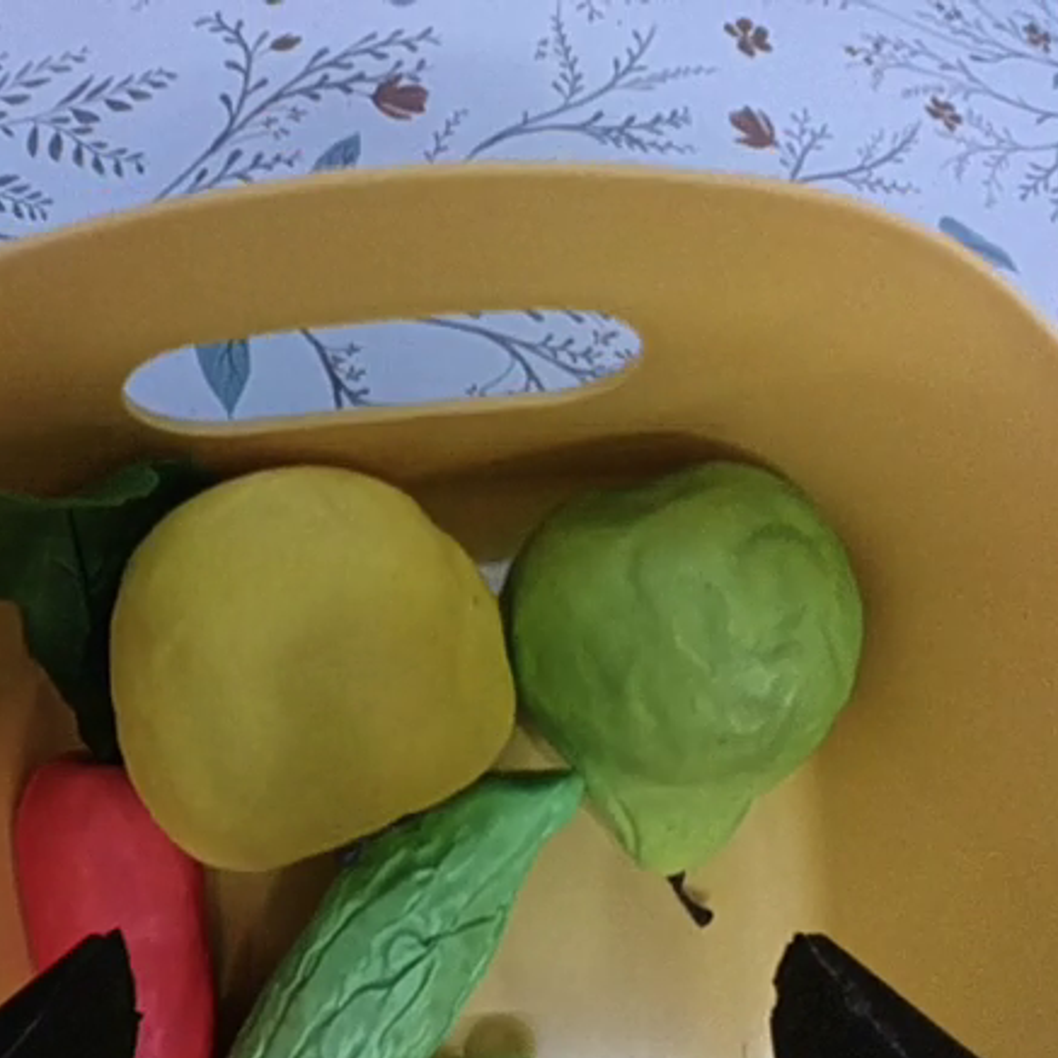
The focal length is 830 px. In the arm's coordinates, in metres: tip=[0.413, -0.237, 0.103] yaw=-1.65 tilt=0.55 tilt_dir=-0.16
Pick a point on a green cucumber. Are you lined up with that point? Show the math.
Green cucumber: at (366, 998)
Spot straight below the gripper: (442, 869)
Offset right in the picture ~ -0.016 m
Offset up in the picture ~ -0.027 m
Picture right, in the arm's axes = (cos(yaw), sin(yaw)) = (cos(-1.65), sin(-1.65)) = (-0.079, -0.997)
Picture up, in the arm's axes = (-sin(yaw), cos(yaw)) = (0.997, -0.079)
Move = offset right * picture right + offset up * picture up = -0.016 * (-0.079, -0.997) + (-0.027) * (0.997, -0.079) = (-0.026, 0.018) m
Target = tip + move = (0.413, -0.237) + (-0.026, 0.018) = (0.387, -0.219) m
Length of the move = sqrt((-0.026)**2 + 0.018**2) = 0.032 m
Lined up (within 0.02 m)? 0.032 >= 0.02, so no
